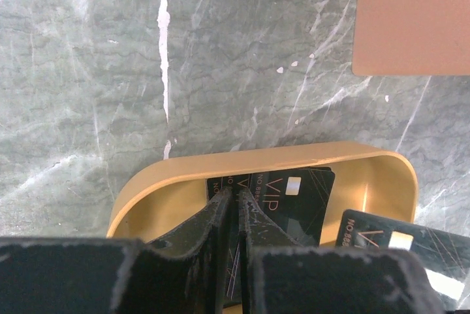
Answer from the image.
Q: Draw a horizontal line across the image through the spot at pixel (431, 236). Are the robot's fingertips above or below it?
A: Above.
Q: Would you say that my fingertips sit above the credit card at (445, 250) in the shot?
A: Yes.
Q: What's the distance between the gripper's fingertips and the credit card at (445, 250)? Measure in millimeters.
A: 98 mm.
